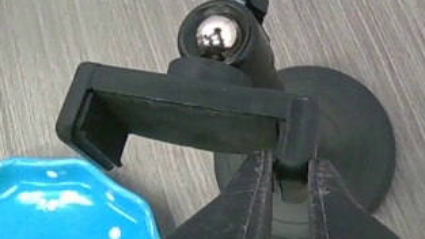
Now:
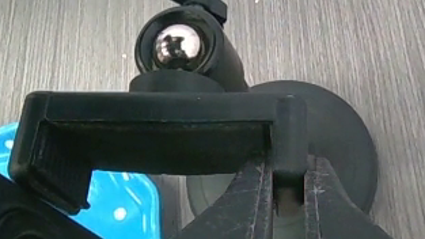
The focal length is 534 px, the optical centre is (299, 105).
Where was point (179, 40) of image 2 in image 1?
moved
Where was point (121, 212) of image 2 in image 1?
[116, 231]
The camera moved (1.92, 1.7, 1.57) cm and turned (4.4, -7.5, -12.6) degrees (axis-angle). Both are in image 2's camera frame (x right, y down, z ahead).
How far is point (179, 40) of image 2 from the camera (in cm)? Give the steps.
Match in image 1: it moved, so can't triangulate
Depth by eye: about 16.9 cm
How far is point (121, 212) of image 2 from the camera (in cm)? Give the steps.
Match in image 1: (116, 231)
Lens distortion: small
Corrected for the turn = (116, 231) rotated by (-4.4, 7.5, 12.6) degrees = (161, 234)
Disparity in x = 161 - 121 = 40 px
Pixels from centre = 161 - 299 = -138 px
Depth = (focal length * move right - pixels from centre * move ahead) / disparity = (534 * 1.92 - (-138) * 1.57) / 40 = (1025.28 - (-216.66)) / 40 = 1241.94 / 40 = 31.0 cm
